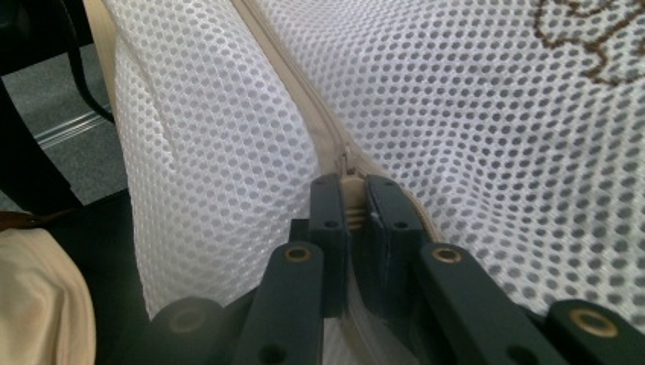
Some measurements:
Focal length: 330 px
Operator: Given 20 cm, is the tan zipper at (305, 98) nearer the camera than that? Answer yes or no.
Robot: yes
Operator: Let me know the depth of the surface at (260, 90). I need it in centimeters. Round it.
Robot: 14 cm
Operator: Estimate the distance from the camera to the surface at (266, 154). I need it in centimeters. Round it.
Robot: 14 cm
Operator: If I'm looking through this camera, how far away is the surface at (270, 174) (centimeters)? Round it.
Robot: 13 cm
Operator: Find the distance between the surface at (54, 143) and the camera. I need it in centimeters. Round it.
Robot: 120 cm
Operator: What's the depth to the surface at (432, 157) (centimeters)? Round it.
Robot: 14 cm
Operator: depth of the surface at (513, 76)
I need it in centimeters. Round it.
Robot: 13 cm
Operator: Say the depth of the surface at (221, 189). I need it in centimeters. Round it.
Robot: 13 cm
